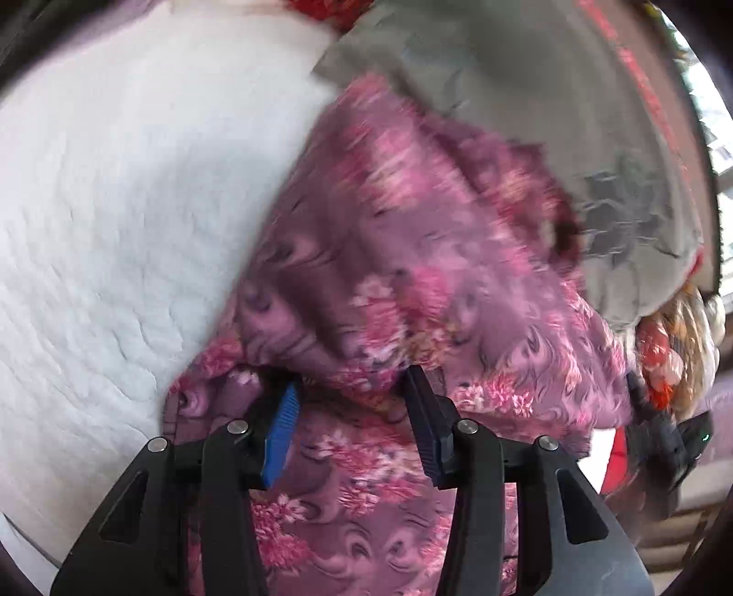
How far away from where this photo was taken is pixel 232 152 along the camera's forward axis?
0.431 feet

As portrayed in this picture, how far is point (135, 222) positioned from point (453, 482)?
0.533 feet

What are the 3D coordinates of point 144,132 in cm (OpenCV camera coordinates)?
(-12.0, -9.8, 10.6)

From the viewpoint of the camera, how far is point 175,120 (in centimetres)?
11.7

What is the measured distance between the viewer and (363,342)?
98mm

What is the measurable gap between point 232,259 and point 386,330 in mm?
77

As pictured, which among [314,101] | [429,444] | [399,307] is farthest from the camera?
[314,101]

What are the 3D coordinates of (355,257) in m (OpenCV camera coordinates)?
(0.000, -0.017, 0.104)

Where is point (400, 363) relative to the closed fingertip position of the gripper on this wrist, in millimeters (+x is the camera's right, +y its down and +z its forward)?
(18, -11, -23)

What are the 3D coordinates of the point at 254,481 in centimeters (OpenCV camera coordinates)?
(-2.6, 4.6, 6.0)

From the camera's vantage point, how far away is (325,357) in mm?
99

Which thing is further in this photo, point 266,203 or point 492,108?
point 492,108

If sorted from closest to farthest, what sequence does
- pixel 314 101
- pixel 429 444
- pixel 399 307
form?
pixel 429 444, pixel 399 307, pixel 314 101

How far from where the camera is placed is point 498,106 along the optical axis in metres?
0.19

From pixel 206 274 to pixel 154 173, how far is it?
66mm

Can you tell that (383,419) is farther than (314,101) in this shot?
No

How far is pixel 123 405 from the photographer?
81 millimetres

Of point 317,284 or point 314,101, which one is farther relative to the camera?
point 314,101

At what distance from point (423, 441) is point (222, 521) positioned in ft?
0.21

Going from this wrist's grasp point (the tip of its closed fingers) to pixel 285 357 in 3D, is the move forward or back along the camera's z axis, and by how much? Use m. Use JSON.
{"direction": "back", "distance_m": 0.032}

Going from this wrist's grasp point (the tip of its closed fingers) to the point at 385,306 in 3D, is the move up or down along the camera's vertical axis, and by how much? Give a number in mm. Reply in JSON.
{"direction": "up", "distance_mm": 34}

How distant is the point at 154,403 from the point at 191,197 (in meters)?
0.10

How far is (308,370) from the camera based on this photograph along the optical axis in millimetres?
100

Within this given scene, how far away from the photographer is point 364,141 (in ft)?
0.39

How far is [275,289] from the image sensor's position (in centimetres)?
10.4

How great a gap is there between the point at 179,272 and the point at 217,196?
0.143 feet

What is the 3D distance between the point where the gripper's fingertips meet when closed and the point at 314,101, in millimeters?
188
